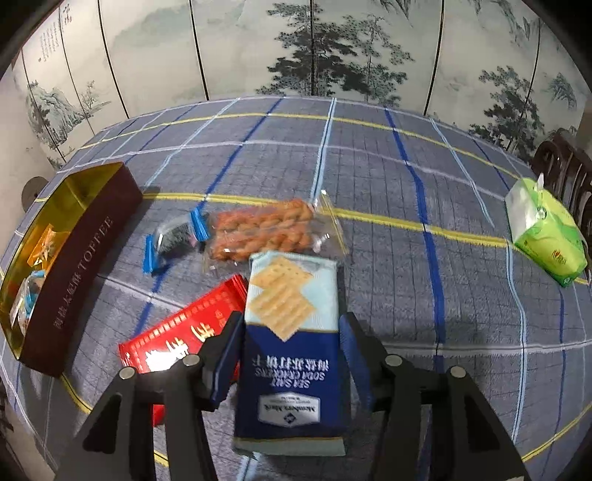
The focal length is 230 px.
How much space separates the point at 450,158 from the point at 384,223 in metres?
0.211

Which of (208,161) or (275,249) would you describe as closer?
(275,249)

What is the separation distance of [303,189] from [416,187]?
123mm

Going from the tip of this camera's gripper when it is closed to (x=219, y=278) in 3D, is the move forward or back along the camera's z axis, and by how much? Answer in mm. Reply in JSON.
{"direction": "forward", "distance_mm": 27}

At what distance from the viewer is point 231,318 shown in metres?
0.107

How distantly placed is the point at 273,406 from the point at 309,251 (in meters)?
0.100

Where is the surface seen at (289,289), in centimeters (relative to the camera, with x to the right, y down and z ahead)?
(-0.1, 1.8, 12.4)

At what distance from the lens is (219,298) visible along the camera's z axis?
0.134m

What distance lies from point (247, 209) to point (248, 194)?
0.046 meters

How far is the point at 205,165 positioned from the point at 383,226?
0.677ft

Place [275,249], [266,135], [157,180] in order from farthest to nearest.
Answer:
[266,135] → [157,180] → [275,249]

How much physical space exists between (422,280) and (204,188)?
0.713ft

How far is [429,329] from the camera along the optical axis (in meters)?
0.128

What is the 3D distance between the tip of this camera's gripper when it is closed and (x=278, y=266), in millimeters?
32

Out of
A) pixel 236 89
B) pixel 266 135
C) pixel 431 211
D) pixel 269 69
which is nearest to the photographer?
pixel 431 211

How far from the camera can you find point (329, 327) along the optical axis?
0.113 metres

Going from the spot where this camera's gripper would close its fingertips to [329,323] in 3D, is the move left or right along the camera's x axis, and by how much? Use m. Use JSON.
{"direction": "right", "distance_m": 0.018}

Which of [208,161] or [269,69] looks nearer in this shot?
[208,161]

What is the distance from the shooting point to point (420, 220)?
7.15 inches

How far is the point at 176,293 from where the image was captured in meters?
0.149

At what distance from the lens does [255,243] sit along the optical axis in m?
0.153

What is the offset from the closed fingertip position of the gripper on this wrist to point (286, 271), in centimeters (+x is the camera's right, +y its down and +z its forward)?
(-0.4, -2.8, 0.2)

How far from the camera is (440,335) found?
0.124 meters

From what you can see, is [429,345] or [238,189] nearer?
[429,345]

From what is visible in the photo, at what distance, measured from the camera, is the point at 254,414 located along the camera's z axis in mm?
85

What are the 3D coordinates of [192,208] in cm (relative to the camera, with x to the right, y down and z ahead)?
(-9.4, -4.5, 19.9)

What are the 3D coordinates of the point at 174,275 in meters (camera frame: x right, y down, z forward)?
(-0.090, 0.015, 0.158)
